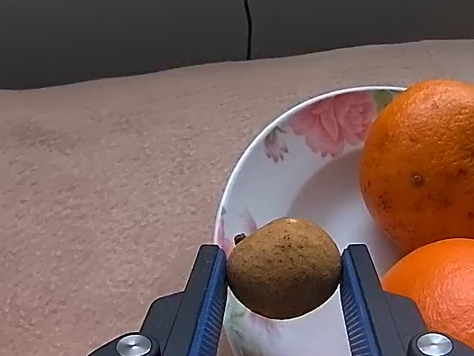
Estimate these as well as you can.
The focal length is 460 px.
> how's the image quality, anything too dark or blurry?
The lighting is soft and fairly even and the main objects are clear enough, though the image is a bit low-res and soft in the fine detail.
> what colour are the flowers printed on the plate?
The flowers on the plate are pink.
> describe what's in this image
A gripper with two blue-and-black fingers holds a small brown fruit over a white floral plate that has two orange citrus-like fruits on it, all on a pinkish-beige surface.
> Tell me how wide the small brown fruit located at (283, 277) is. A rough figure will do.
3 cm
